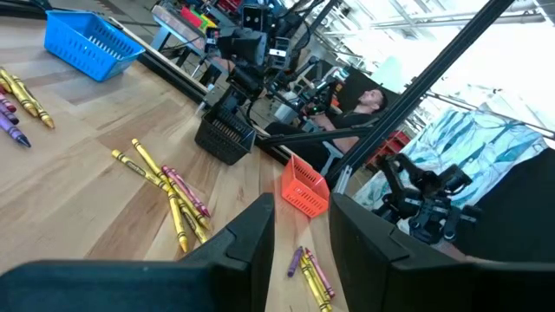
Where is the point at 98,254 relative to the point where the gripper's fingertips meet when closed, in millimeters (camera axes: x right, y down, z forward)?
(-172, 67, 138)

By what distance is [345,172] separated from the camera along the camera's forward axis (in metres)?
0.792

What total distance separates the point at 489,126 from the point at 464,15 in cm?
265.0

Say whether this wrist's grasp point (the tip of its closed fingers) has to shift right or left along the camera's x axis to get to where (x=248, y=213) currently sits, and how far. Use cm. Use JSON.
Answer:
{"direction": "left", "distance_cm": 1.9}

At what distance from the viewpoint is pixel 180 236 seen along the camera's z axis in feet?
1.065

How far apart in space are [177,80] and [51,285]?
0.747 meters

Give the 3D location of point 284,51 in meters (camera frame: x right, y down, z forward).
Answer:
(0.010, -0.202, 0.531)

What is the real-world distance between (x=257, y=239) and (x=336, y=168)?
0.755 m

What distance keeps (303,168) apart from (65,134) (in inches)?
20.12

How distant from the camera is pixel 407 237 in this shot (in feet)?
0.226

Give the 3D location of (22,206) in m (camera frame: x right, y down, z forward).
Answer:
(-0.219, 0.041, 0.236)

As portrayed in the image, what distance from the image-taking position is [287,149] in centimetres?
82.2

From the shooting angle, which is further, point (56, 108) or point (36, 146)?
point (56, 108)

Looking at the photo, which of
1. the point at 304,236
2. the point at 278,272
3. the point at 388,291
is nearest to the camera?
the point at 388,291

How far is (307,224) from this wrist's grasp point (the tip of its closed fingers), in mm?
500

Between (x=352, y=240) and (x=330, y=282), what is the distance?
43.9cm

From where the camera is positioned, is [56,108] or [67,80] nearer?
[56,108]

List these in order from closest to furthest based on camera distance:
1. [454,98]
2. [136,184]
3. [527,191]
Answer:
[136,184], [527,191], [454,98]

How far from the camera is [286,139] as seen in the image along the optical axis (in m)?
0.774

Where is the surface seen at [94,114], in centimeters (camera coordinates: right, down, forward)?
(-26.4, -6.2, 39.7)

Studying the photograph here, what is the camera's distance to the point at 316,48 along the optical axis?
407.8 cm

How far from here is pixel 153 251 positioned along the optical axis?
0.945ft

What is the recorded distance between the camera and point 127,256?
26.5cm

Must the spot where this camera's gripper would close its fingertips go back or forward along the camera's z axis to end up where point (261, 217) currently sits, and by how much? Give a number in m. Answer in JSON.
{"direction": "back", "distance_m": 0.030}

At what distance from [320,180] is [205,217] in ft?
1.298

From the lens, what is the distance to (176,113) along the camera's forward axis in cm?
58.7

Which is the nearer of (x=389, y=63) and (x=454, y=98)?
(x=454, y=98)
